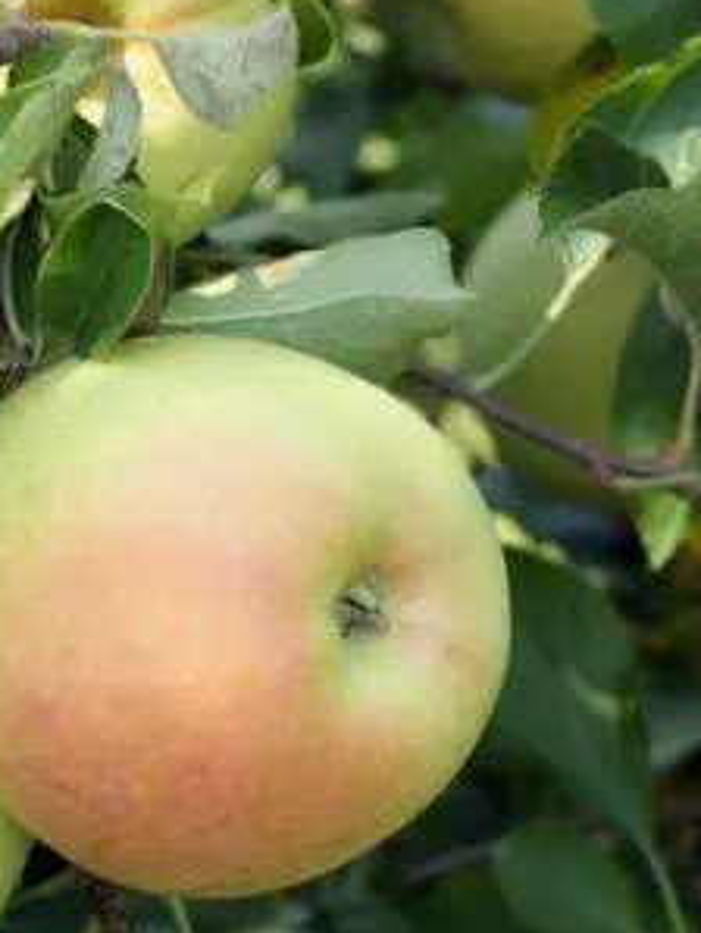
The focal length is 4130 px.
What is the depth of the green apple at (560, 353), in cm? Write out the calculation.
Edge pixels: (628, 251), (579, 495)
Physical size ≈ 4.6 cm
Size in the image = √((628 − 579)² + (495 − 251)²) = 249 px
Distance = focal length × physical size / size in the image = 4130 × 4.6 / 249 = 76.3 cm
